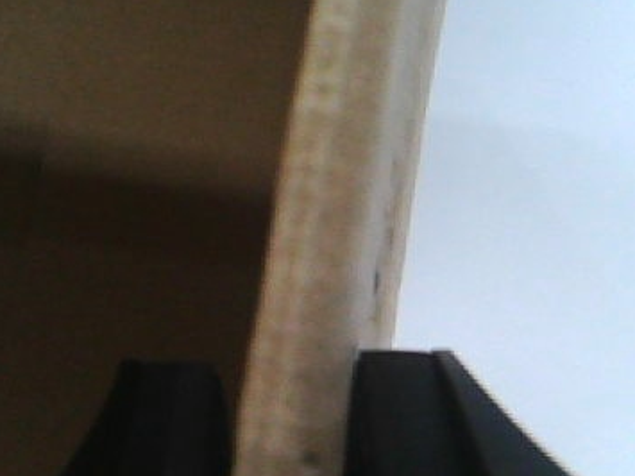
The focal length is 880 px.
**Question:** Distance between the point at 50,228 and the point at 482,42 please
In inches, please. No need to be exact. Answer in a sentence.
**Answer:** A string stretched from the point at 50,228 to the point at 482,42 would measure 8 inches.

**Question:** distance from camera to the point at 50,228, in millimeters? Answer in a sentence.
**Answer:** The z-distance from the camera to the point at 50,228 is 346 millimeters.

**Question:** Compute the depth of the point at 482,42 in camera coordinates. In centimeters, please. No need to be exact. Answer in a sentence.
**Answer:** Seen from the camera, the point at 482,42 lies at a depth of 39 centimeters.

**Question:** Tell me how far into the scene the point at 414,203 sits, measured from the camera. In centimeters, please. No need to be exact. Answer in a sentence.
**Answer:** In this image, the depth of the point at 414,203 is roughly 38 centimeters.

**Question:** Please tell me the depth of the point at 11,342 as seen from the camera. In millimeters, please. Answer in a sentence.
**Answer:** The point at 11,342 lies at roughly 339 millimeters from the camera.

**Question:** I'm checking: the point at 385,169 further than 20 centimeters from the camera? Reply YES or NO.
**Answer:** NO

